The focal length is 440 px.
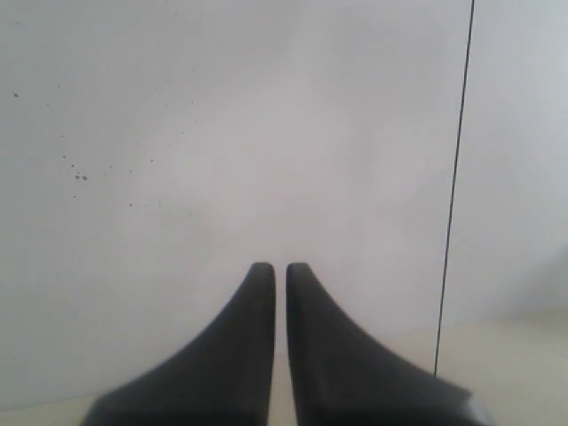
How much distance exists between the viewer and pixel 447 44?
0.669 meters

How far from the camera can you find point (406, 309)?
0.832m

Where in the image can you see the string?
(452, 204)

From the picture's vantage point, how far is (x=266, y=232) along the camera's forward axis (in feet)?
2.117

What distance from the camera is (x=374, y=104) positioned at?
0.650 meters

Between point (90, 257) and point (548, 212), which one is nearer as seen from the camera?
point (90, 257)

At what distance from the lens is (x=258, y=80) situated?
1.864ft

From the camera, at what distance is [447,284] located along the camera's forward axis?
2.823 feet

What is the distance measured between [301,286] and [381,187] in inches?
24.86

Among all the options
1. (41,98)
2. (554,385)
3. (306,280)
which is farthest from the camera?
(554,385)

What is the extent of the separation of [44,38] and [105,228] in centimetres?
22.4

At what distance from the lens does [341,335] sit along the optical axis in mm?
76

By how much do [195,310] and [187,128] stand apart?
0.265 meters

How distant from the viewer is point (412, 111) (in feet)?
2.238

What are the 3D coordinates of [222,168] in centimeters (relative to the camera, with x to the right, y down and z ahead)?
(-8.1, -3.4, 58.5)

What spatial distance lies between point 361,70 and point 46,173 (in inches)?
16.83

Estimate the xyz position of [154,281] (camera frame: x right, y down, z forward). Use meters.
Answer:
(-0.172, 0.120, 0.593)

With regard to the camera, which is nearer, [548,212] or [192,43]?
[192,43]
